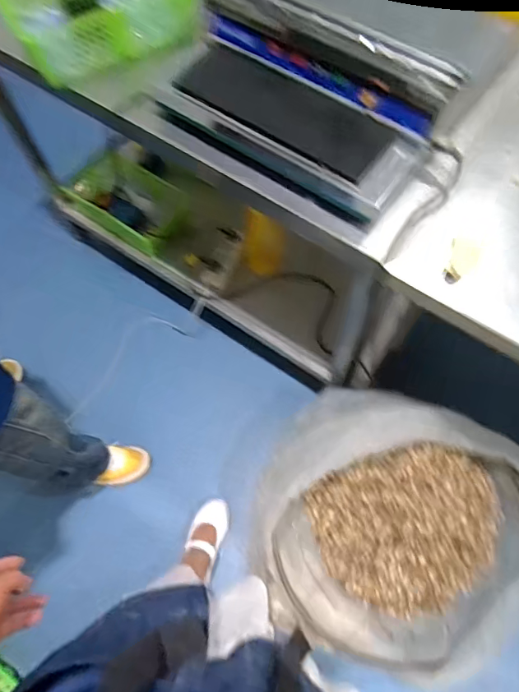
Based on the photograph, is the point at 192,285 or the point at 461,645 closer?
the point at 461,645

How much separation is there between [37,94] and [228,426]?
3.225 ft

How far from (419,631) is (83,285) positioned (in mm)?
1383

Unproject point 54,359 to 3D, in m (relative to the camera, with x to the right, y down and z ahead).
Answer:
(-0.677, 0.048, 1.556)

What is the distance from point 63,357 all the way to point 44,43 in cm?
95.6

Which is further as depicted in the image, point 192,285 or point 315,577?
point 192,285

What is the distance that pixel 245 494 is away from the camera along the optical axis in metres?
1.225

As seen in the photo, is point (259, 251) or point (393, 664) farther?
point (259, 251)

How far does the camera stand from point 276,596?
108.3 cm

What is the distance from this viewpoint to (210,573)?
111.1cm

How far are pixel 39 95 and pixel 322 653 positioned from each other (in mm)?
1514

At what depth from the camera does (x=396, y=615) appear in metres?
1.023

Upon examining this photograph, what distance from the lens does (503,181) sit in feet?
2.591

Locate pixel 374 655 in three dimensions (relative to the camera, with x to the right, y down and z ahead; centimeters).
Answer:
(26.1, 70.3, 101.0)

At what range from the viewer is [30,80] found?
3.831 feet

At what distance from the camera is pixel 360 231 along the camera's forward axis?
0.736 m

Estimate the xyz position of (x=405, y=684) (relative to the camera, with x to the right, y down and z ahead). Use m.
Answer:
(0.323, 0.751, 0.981)

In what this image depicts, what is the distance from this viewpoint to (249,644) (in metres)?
0.532

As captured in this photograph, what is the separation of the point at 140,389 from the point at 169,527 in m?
0.402

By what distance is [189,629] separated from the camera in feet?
1.456

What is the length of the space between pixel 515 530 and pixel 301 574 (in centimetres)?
49.8
